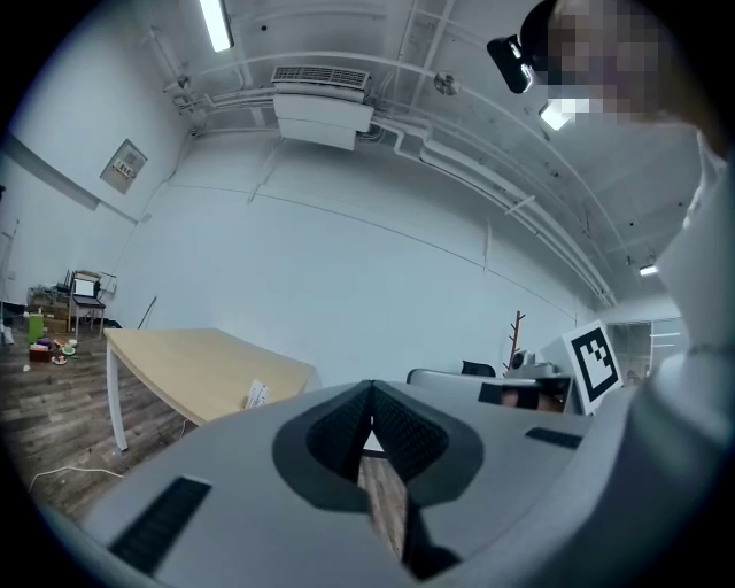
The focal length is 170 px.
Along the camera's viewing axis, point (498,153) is 45.5 in out.
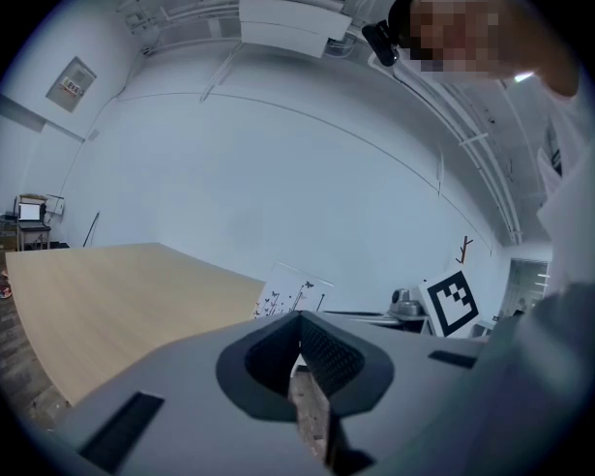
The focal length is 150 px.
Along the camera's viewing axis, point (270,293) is 7.9 in out.
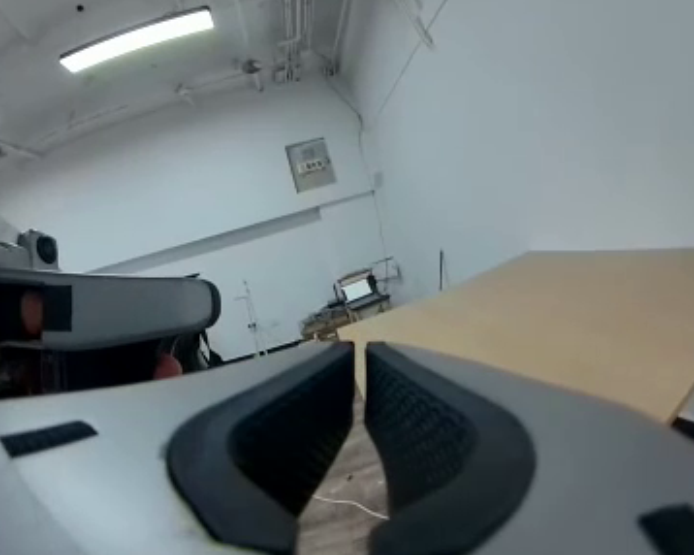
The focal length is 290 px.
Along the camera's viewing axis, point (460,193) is 65.8 in out.
